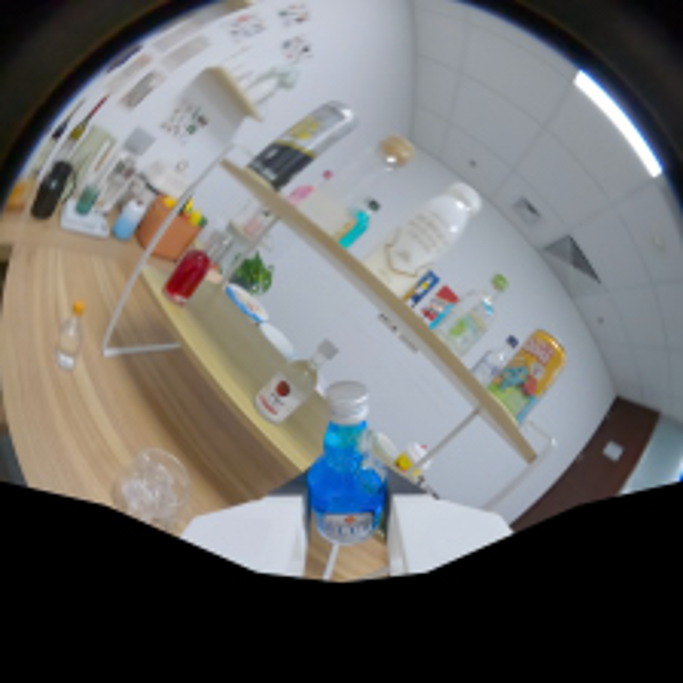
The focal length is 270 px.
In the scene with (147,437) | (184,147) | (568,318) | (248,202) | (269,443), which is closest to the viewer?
(269,443)

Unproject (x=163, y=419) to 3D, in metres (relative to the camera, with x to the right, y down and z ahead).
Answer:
(-0.260, 0.111, 0.313)

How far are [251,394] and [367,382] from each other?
6.082 feet

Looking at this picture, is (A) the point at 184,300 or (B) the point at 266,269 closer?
(A) the point at 184,300

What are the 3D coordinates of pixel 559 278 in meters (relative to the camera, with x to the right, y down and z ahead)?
(2.010, -0.596, 1.773)

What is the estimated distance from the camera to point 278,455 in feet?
0.760

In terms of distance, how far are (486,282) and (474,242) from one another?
349 millimetres

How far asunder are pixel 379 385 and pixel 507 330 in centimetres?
117.0

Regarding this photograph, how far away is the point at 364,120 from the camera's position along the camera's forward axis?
1306mm

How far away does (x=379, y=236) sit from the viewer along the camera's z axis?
6.627 feet

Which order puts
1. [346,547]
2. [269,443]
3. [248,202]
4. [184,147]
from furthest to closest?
[248,202] → [184,147] → [346,547] → [269,443]

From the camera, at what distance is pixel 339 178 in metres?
0.229

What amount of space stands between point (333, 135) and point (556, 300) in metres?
2.518

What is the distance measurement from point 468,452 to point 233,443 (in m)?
2.168

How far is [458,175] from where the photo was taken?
1880 mm

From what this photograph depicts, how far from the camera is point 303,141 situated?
23.1 centimetres

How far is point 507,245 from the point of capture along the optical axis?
186.3cm

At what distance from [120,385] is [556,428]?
2962mm

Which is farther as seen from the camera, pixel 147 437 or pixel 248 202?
pixel 248 202

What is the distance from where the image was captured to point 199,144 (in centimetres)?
73.5

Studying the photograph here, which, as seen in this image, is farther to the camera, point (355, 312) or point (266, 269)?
point (355, 312)

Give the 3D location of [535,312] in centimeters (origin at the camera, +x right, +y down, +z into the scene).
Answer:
(167.4, -26.7, 184.9)

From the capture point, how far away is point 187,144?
68.6cm
